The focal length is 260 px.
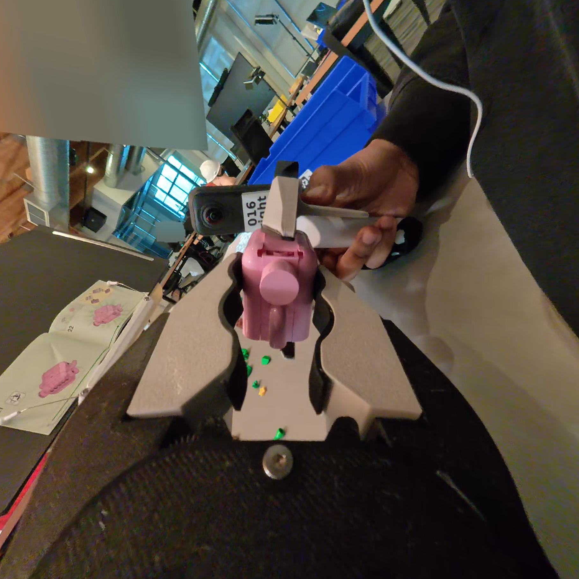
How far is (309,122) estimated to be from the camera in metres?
0.397

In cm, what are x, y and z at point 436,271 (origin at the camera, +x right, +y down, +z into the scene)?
(11.0, -1.4, 19.5)

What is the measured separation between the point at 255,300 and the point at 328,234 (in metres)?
0.087

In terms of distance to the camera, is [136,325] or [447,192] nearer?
[447,192]

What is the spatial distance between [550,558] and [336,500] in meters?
0.112

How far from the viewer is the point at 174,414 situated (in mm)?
62

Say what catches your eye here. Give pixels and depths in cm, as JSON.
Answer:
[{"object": "pink model", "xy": [276, 298], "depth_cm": 12.0}]

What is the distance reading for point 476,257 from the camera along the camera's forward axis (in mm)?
177

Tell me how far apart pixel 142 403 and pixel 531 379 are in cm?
16.2

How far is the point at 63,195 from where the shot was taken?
13.208 ft

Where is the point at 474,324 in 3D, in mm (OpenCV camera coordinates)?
(109, 20, 155)

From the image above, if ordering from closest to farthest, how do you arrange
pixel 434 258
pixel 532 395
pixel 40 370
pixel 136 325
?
pixel 532 395 → pixel 434 258 → pixel 40 370 → pixel 136 325

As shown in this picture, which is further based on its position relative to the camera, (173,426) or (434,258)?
(434,258)

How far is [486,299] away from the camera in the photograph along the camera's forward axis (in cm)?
15.8

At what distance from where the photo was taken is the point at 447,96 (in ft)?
0.737

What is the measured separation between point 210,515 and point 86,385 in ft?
1.499

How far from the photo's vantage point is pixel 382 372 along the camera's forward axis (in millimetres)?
74

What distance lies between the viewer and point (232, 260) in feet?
0.419
